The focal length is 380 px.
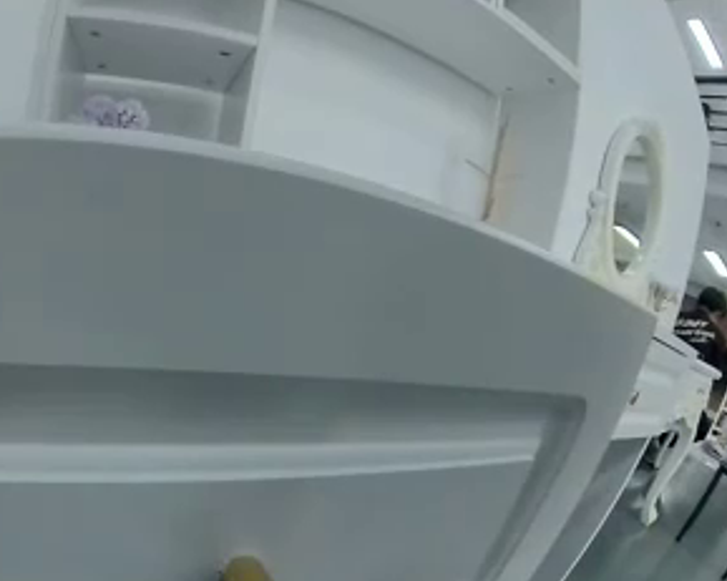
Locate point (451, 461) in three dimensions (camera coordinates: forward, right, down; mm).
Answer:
(125, 33, 57)

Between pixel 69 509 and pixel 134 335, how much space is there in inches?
2.11

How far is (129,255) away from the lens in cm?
7.1

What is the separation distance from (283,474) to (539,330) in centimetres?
10.0

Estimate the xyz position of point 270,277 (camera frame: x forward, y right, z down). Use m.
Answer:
(0.089, -0.021, -0.003)

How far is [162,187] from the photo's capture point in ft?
0.24

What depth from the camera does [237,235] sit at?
0.08 metres

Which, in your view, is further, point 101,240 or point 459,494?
point 459,494

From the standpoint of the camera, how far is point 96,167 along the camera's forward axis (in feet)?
0.22

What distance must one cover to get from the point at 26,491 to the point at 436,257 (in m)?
0.13

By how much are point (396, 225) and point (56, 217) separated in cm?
7.9

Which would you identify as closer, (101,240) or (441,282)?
(101,240)

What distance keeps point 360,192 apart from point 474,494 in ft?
0.37

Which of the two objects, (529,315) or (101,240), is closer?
(101,240)

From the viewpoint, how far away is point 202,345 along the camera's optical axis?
82mm

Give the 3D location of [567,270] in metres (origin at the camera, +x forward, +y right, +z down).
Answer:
(0.140, 0.072, -0.010)

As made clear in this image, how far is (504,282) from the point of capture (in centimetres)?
12.6

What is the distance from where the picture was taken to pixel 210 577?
0.277ft

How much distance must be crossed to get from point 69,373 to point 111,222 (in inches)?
1.51

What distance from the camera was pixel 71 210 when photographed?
0.210 feet

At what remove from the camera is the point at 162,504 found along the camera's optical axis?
0.260 ft
